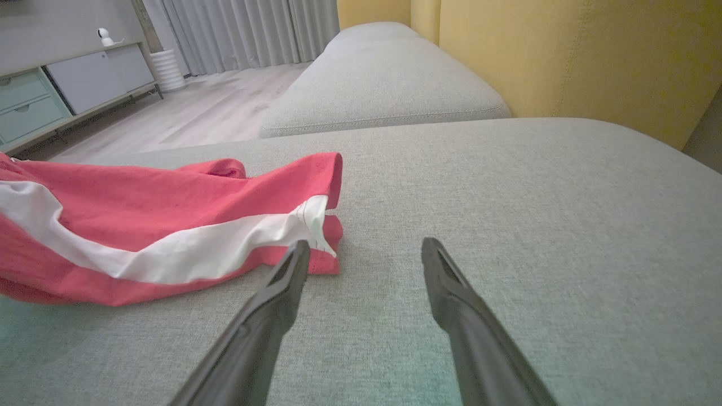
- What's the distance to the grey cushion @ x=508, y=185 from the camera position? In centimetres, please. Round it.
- Roughly 25 cm from the viewpoint.
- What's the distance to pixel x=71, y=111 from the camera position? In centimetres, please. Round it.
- Roughly 177 cm from the viewpoint.
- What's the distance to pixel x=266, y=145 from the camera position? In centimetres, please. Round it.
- Roughly 38 cm from the viewpoint.
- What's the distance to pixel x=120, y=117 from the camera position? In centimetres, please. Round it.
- Roughly 228 cm from the viewpoint.
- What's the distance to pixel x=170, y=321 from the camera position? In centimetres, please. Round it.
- Roughly 17 cm from the viewpoint.
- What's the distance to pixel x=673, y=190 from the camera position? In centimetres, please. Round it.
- Roughly 23 cm from the viewpoint.
